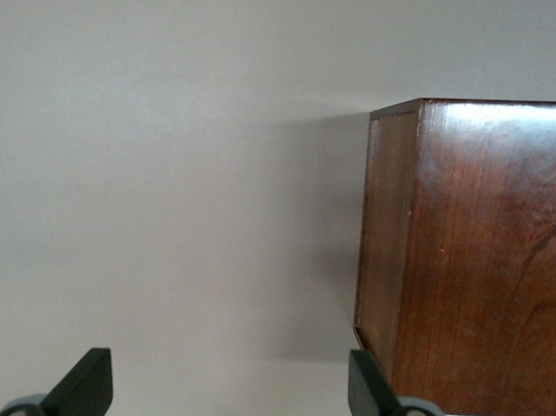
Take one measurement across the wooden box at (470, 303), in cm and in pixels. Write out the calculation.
Actual size ≈ 33.9 cm
Edge pixels: (470, 101), (470, 414)
Size in the image = 414 - 101 = 313 px
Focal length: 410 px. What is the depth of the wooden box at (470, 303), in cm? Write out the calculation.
Distance = focal length · actual size / size in the image = 410 · 33.9 / 313 = 44.4 cm
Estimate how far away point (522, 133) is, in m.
0.389
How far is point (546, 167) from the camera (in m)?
0.393
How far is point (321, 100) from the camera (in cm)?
59.6
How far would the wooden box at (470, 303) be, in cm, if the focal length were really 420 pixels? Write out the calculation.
Distance = focal length · actual size / size in the image = 420 · 33.9 / 313 = 45.5 cm
